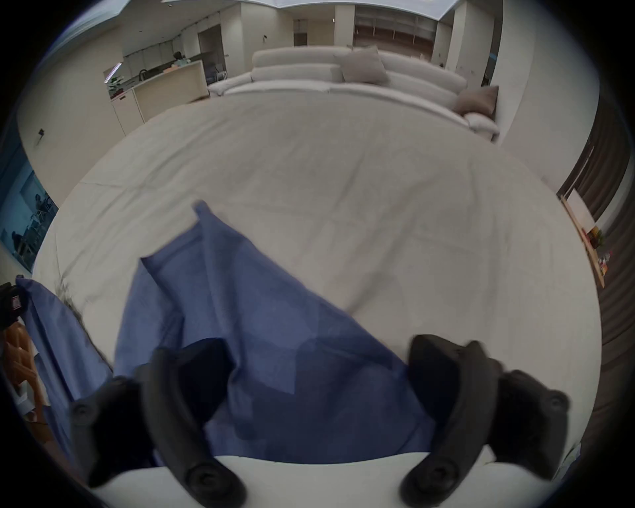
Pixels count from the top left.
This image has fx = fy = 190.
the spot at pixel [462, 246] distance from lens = 13.1 cm.
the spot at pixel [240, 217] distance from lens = 14.3 cm.
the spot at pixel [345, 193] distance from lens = 15.8 cm.
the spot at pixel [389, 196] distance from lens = 15.8 cm.
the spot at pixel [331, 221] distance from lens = 14.0 cm.
